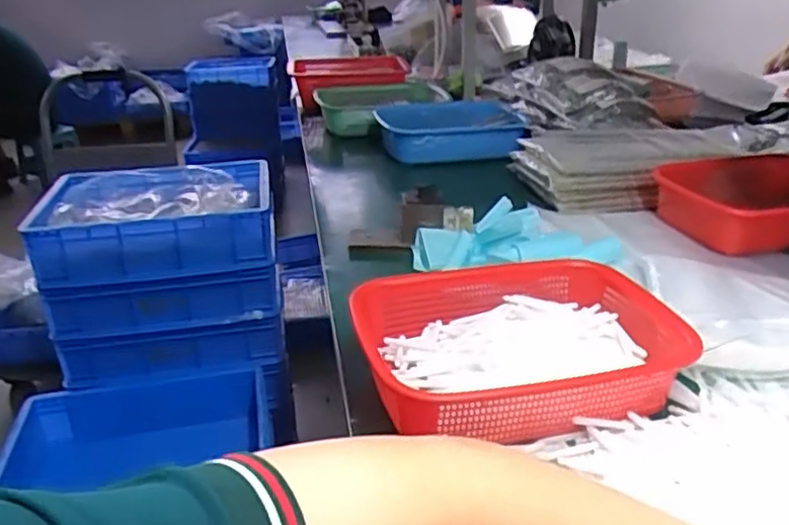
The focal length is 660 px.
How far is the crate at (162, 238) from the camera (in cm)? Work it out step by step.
Endpoints: (19, 233), (273, 214)
Actual span ≈ 47.3 cm
Span in the image = sqrt((273 - 19)^2 + (233 - 214)^2) = 255 px
Distance = focal length * actual span / span in the image = 660 * 47.3 / 255 = 122.4 cm
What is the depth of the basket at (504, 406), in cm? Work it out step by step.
Endpoints: (368, 368), (699, 335)
Actual span ≈ 31.5 cm
Span in the image = sqrt((699 - 368)^2 + (368 - 335)^2) = 333 px
Distance = focal length * actual span / span in the image = 660 * 31.5 / 333 = 62.4 cm
